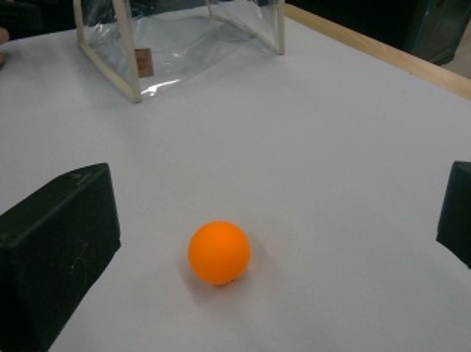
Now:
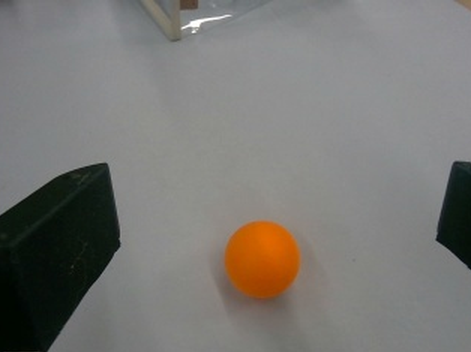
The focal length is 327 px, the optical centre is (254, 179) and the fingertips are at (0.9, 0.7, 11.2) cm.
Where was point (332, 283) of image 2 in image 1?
[283, 270]
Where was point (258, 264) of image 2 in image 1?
[215, 252]
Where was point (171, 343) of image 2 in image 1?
[148, 336]
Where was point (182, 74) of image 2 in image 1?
[144, 127]
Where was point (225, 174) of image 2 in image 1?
[186, 197]
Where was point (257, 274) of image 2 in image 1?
[215, 261]
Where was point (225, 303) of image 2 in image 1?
[193, 296]
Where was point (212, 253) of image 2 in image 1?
[178, 259]
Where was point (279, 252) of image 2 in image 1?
[232, 242]
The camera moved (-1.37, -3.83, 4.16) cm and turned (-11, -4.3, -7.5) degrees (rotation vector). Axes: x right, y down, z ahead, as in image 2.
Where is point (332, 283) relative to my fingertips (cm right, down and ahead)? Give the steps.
Match in image 1: (283, 270)
Lens distortion: small
With the camera's turn undone = (283, 270) rotated by (11, 4.3, 7.5) degrees = (299, 210)
Parallax in y = 210 - 283 = -73 px
Pixels from centre = 210 - 179 = 31 px
Depth = (focal length × move down - pixels from centre × move ahead) / parallax = (327 × (-3.83) - 31 × 4.16) / (-73) = (-1252.41 - 128.96) / (-73) = -1381.37 / (-73) = 18.9 cm
Right of the camera = (x - centre x) × depth / focal length = (332 - 254) × 18.9 / 327 = 4.5 cm
Down from the camera = (y - centre y) × depth / focal length = (283 - 179) × 18.9 / 327 = 6.0 cm
Offset = (right, down, depth) - fingertips = (4.5, 6.0, 18.9) - (0.9, 0.7, 11.2) = (3.6, 5.3, 7.7) cm
Is that point where the fingertips would close? no
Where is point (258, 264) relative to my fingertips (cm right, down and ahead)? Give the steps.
Match in image 1: (215, 252)
Lens distortion: small
With the camera's turn undone = (215, 252) rotated by (11, 4.3, 7.5) degrees = (235, 184)
Parallax in y = 184 - 264 = -80 px
Pixels from centre = 184 - 179 = 5 px
Depth = (focal length × move down - pixels from centre × move ahead) / parallax = (327 × (-3.83) - 5 × 4.16) / (-80) = (-1252.41 - 20.8) / (-80) = -1273.21 / (-80) = 15.9 cm
Right of the camera = (x - centre x) × depth / focal length = (258 - 254) × 15.9 / 327 = 0.2 cm
Down from the camera = (y - centre y) × depth / focal length = (264 - 179) × 15.9 / 327 = 4.1 cm
Offset = (right, down, depth) - fingertips = (0.2, 4.1, 15.9) - (0.9, 0.7, 11.2) = (-0.7, 3.4, 4.7) cm
Is that point where the fingertips would close? no
